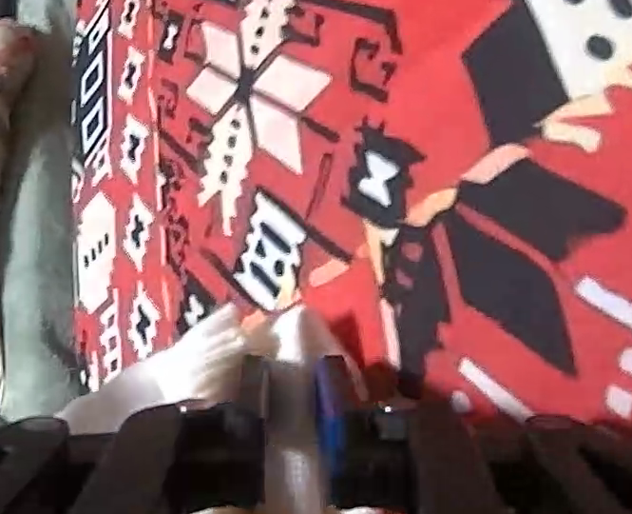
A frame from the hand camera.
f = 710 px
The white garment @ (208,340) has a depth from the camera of 17.4cm.
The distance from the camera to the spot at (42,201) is 72.3cm.
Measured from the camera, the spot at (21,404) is 65.3cm away.
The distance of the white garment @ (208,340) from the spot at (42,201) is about 61.7cm.
